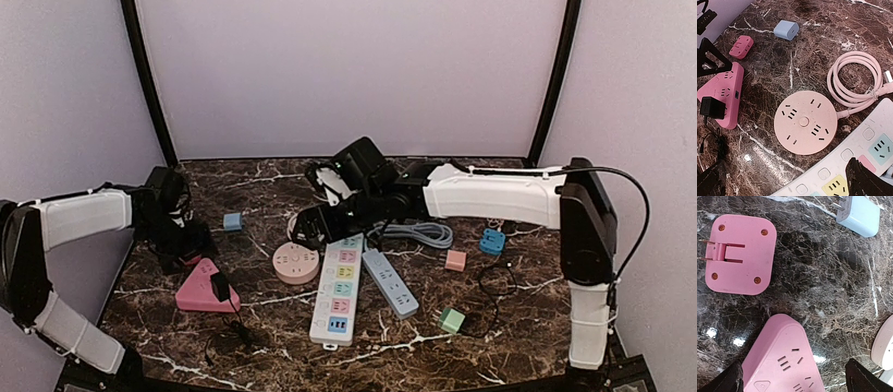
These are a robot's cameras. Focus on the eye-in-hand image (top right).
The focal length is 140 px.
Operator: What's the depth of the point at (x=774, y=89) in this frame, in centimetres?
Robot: 27.6 cm.
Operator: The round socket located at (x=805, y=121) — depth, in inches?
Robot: 8.1 in.
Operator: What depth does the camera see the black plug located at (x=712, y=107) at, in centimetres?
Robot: 22.1 cm.
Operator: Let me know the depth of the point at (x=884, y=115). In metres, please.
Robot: 0.172 m.
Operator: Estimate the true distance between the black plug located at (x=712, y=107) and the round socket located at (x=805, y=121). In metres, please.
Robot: 0.166 m.
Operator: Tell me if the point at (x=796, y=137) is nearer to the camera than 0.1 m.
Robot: No.
